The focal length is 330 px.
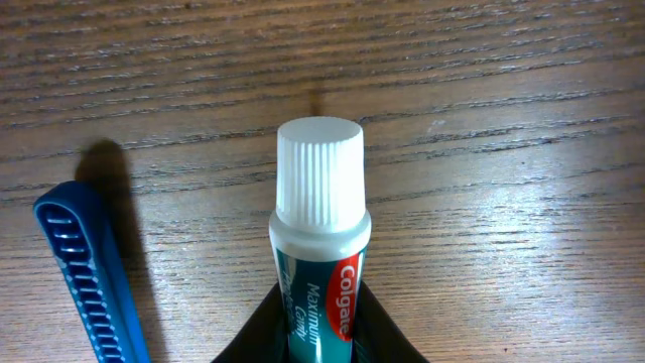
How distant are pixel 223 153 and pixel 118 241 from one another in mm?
41

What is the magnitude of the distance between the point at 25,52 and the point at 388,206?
86mm

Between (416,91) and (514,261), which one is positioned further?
(514,261)

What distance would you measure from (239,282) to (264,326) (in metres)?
0.030

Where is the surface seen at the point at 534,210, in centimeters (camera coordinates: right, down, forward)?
(5.4, 0.7, 8.4)

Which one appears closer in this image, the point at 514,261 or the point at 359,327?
the point at 359,327

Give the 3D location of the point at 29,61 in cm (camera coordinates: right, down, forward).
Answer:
(-6.1, -2.5, 6.7)

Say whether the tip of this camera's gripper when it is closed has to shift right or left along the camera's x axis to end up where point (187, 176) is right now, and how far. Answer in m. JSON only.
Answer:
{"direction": "left", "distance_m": 0.032}

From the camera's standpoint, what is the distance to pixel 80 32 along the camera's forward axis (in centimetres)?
6.5

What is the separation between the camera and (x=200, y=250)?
0.293ft

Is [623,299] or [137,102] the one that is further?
[623,299]

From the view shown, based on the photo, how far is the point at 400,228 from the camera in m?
0.086

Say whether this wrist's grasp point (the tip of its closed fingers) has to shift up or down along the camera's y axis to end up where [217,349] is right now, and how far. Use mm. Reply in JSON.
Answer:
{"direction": "down", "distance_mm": 22}

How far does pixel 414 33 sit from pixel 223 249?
70 mm

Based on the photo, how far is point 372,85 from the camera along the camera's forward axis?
0.228 ft

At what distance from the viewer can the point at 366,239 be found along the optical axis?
0.211 ft

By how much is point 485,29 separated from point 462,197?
0.125ft

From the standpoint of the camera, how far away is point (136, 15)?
0.064m

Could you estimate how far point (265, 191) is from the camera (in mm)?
81

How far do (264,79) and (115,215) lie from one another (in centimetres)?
5.4

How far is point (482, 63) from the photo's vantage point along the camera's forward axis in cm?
6.8

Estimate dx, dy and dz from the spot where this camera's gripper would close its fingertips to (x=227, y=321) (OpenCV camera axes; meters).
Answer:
(-0.029, 0.010, 0.006)

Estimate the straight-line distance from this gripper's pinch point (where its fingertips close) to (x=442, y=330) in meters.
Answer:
0.042

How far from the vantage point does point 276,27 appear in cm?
6.5

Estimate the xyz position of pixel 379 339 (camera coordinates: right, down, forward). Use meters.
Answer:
(0.011, 0.030, 0.061)
